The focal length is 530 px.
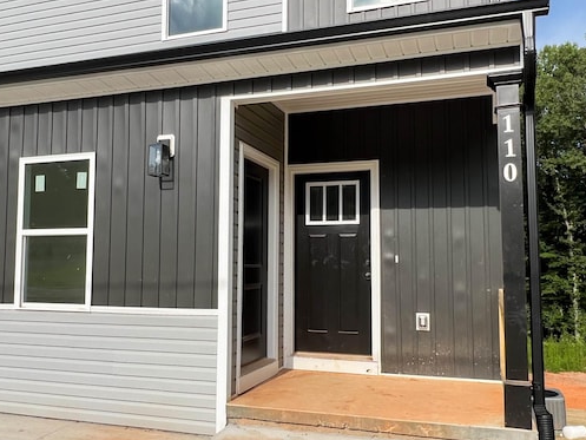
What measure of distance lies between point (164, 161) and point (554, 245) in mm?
8464

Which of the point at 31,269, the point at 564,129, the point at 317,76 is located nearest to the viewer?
the point at 317,76

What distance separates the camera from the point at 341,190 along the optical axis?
524 centimetres

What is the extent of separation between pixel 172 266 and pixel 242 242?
581mm

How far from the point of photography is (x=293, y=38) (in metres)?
3.63

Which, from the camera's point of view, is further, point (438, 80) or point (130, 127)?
point (130, 127)

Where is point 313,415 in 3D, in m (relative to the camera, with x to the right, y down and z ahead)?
(0.14, 1.33, 3.64)

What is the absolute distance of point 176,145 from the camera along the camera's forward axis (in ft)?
14.0

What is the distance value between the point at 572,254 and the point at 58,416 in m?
8.91

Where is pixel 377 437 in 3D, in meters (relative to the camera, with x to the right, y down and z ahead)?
(0.55, 1.40, 3.46)

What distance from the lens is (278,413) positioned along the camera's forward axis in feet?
12.2

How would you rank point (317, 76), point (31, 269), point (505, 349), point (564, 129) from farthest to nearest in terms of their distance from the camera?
point (564, 129) → point (31, 269) → point (317, 76) → point (505, 349)

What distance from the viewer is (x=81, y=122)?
4.58 m

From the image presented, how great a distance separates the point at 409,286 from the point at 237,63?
97.6 inches

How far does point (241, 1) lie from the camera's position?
4632mm

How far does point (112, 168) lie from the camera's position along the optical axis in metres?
4.42

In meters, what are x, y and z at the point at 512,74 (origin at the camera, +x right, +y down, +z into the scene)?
(1.41, -0.93, 3.42)

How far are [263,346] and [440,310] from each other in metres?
1.62

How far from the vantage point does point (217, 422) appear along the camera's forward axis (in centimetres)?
387

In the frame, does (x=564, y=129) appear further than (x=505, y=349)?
Yes

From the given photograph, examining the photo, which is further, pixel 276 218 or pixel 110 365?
pixel 276 218

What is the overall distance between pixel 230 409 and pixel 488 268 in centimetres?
248

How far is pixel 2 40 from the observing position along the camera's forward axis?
5.52 m
